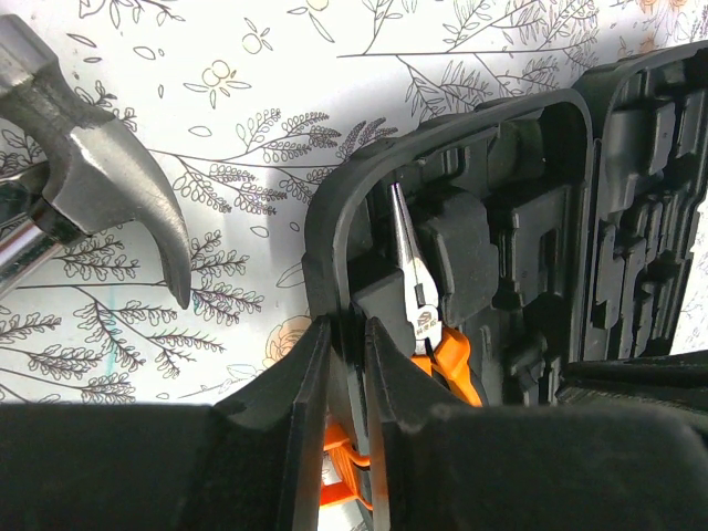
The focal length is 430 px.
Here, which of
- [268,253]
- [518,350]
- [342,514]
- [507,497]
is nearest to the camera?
[507,497]

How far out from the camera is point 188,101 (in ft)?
0.400

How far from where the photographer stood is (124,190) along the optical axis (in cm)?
10.3

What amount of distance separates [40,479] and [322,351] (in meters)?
0.082

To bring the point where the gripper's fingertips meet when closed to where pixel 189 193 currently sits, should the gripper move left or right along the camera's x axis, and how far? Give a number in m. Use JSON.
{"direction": "left", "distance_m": 0.047}

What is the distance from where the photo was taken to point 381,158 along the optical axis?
0.131m

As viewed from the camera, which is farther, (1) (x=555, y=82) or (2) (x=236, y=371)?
(1) (x=555, y=82)

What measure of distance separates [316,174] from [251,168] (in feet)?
0.081

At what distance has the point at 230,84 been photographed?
0.127 meters

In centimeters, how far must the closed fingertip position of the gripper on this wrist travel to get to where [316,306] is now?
1.2

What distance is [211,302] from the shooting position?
14.4cm

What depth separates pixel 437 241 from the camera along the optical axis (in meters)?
0.158

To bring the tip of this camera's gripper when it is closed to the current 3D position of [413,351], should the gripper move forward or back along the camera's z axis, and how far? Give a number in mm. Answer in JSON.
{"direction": "forward", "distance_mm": 19}

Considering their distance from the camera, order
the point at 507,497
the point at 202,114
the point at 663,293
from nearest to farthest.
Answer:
1. the point at 507,497
2. the point at 202,114
3. the point at 663,293

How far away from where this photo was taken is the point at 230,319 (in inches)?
5.87

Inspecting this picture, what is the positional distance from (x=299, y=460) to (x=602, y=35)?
0.880ft

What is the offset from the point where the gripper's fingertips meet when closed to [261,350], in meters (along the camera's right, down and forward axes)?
(-0.032, 0.011, 0.011)

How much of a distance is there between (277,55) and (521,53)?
0.407 ft

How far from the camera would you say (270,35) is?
0.130 meters

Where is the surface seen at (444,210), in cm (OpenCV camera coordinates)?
(3.3, -2.3, 16.2)

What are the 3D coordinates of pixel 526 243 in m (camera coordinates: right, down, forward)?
(0.076, -0.012, 0.191)

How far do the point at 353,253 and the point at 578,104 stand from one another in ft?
0.381

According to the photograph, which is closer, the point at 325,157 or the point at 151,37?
the point at 151,37

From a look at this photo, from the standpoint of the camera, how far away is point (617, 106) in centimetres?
20.4

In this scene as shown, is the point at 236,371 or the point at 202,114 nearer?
the point at 202,114

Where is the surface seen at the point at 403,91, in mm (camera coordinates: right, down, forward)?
(18, -69, 164)
